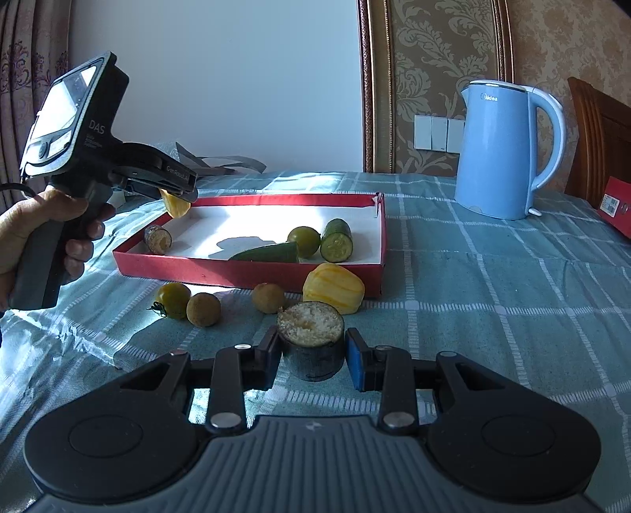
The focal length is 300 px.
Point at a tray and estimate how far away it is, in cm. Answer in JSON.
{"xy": [245, 272], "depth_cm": 27.2}
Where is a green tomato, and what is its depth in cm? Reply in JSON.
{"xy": [174, 300], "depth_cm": 23.8}
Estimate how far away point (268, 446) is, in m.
0.049
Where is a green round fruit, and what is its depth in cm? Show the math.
Position in the image: (304, 241)
Edge pixels: (297, 227), (314, 253)
Span in pixels = √((314 − 297)² + (253 − 227)²) = 31 px
Real span ≈ 3.5 cm
Depth = focal length × real span ÷ span in pixels = 300 × 3.5 ÷ 31 = 33.9 cm
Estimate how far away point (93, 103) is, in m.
0.126
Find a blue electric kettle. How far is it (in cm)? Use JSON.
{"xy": [501, 150], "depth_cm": 38.2}
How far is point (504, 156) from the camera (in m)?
0.382
